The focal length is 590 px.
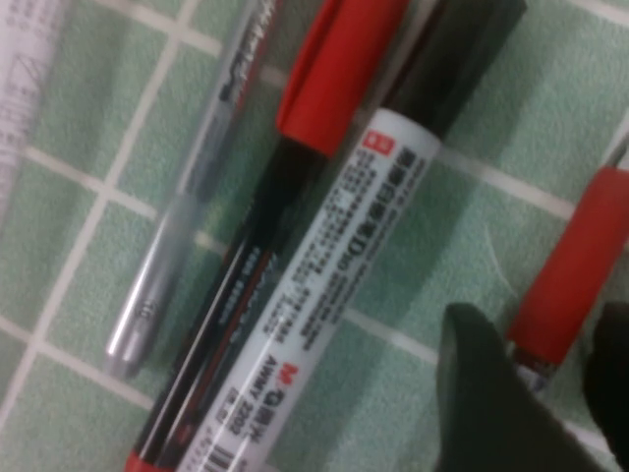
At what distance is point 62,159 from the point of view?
14.7 cm

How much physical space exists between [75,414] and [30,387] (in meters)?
0.01

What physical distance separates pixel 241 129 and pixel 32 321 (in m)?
0.07

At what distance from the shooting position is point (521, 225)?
132 mm

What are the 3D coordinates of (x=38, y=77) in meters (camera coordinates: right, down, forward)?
(-0.065, -0.040, 0.146)

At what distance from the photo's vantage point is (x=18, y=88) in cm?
14.6

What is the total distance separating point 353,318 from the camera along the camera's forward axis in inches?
5.39

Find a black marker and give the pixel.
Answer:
(335,295)

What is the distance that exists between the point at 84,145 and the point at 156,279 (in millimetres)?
38

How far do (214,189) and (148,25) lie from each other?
4.3 cm

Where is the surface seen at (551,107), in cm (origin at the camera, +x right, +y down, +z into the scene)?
(5.4, -3.0, 13.1)

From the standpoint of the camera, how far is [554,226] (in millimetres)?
131

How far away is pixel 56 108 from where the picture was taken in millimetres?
147

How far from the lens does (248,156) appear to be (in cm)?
14.2

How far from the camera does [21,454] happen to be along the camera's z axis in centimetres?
15.1

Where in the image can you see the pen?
[567, 280]
